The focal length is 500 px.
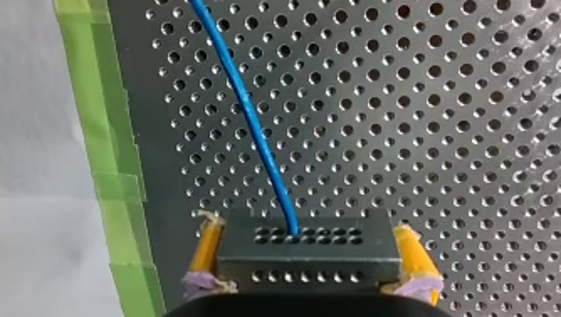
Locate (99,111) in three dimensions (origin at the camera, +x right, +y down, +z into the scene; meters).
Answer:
(-0.138, -0.036, 0.394)

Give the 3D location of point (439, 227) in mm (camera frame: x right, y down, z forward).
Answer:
(122, 53, 384)

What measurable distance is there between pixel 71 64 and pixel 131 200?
117 millimetres

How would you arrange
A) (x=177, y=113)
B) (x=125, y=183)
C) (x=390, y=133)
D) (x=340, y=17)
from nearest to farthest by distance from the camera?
(x=340, y=17)
(x=390, y=133)
(x=177, y=113)
(x=125, y=183)

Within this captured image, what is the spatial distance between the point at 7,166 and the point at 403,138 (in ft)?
1.094

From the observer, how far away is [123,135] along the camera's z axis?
400 mm

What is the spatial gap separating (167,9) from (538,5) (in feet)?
0.788

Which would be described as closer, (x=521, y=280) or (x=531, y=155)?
(x=531, y=155)

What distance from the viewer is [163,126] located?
0.390 metres

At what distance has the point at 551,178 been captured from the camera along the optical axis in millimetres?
354

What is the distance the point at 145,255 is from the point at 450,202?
26.3 cm

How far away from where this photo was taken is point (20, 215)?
0.464 m

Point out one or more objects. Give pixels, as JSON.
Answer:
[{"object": "dark perforated connector", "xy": [306, 250]}, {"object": "blue cable", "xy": [239, 93]}]

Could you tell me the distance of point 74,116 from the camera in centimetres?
40.3

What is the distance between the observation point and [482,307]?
0.413 metres

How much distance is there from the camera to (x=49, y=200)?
447mm

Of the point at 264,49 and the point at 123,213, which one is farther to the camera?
the point at 123,213

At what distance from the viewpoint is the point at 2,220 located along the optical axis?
474 mm
